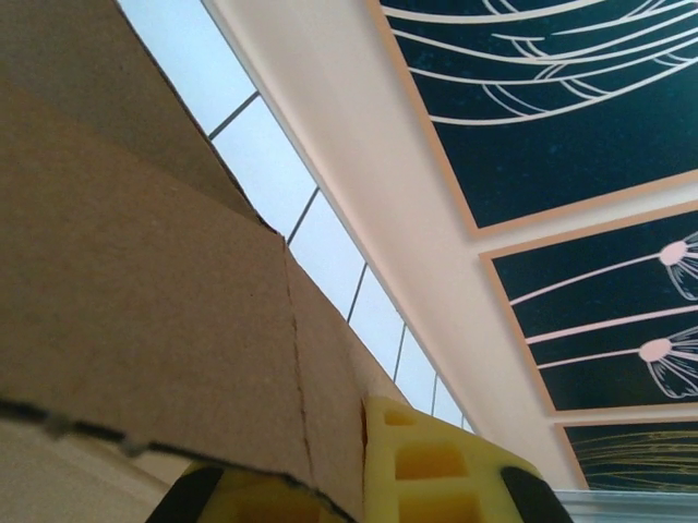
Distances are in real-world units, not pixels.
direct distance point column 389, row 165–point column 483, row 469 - 385 mm.
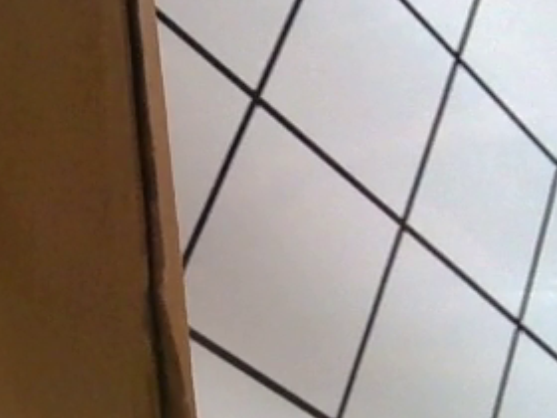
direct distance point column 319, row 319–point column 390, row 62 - 131 mm.
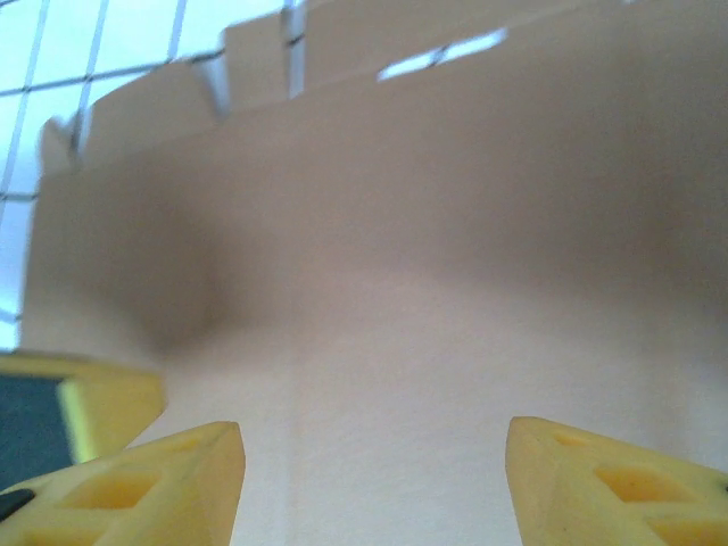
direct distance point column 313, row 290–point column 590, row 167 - 133 mm.
